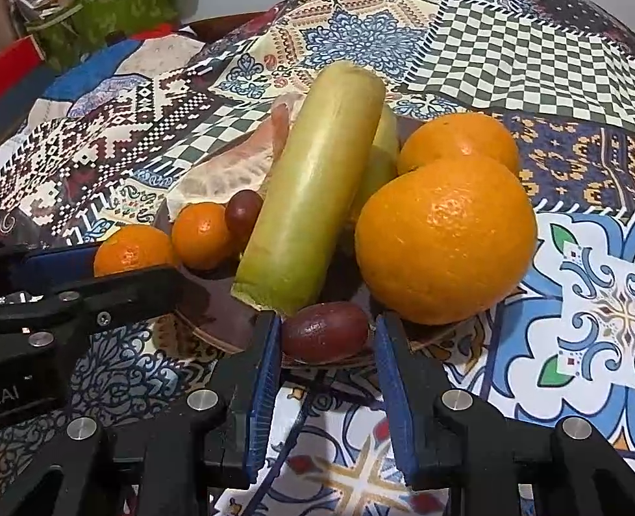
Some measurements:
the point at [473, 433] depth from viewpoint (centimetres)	6.8
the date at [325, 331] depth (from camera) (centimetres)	11.9
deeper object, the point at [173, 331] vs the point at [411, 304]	point at [173, 331]
